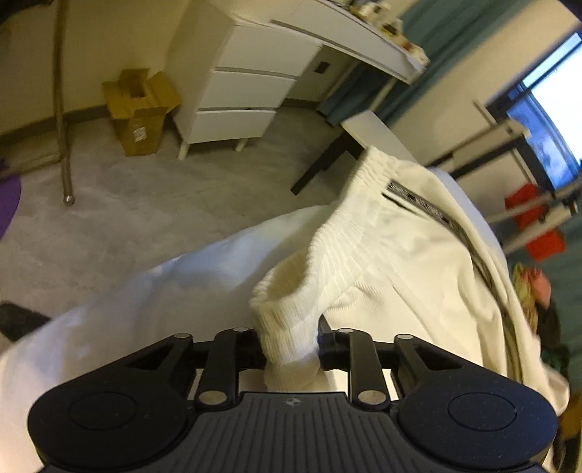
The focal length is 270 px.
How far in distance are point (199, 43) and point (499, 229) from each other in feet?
5.08

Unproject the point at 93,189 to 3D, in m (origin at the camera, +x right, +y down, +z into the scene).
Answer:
(-0.727, -0.238, 0.776)

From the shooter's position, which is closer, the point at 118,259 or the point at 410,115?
the point at 118,259

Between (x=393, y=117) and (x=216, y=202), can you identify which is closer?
(x=216, y=202)

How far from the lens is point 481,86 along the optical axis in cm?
110.7

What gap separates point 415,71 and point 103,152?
64.39 inches

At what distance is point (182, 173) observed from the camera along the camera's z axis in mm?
1005

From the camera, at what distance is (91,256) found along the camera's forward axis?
2.282 ft

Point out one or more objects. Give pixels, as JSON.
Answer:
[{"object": "cream-white garment", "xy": [393, 262]}]

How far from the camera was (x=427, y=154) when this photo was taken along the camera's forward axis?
5.050 ft

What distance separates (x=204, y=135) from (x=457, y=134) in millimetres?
1460

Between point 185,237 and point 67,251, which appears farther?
point 185,237

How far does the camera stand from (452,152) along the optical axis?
3.417ft

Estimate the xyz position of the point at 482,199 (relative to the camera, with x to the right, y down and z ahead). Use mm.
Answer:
(1170, -342, 1354)

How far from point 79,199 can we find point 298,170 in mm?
1041

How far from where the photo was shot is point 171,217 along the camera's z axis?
906 millimetres

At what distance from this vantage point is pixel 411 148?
160.1cm

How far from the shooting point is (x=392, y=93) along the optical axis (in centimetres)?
143.5
